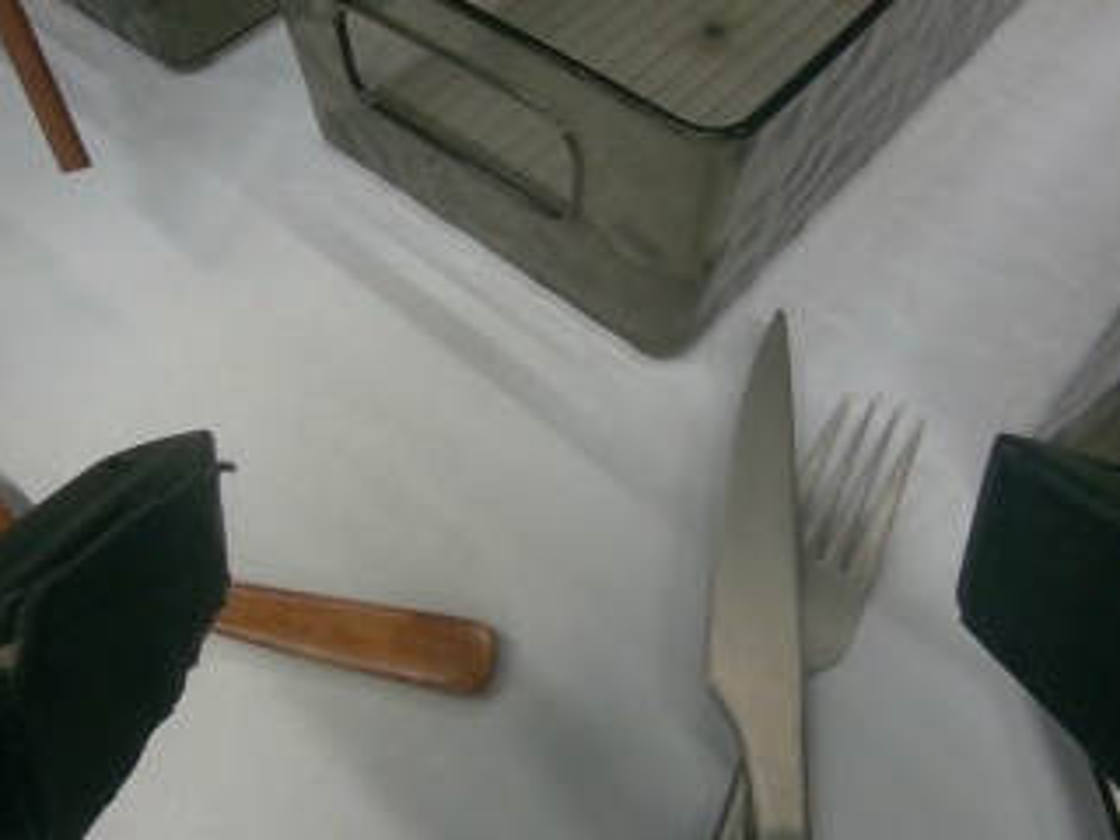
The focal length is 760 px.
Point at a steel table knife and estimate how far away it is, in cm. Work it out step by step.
Location: (754, 579)
Edges: (716, 578), (796, 575)
Size in the image = sqrt((796 - 716)**2 + (578 - 575)**2) = 80 px
Real size ~ 1.8 cm
Depth = focal length * real size / size in the image = 760 * 1.8 / 80 = 17.1 cm
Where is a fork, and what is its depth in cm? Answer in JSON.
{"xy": [845, 516], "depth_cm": 18.2}
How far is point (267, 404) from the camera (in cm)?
20.6
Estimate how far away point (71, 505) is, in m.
0.069
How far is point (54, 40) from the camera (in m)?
0.295
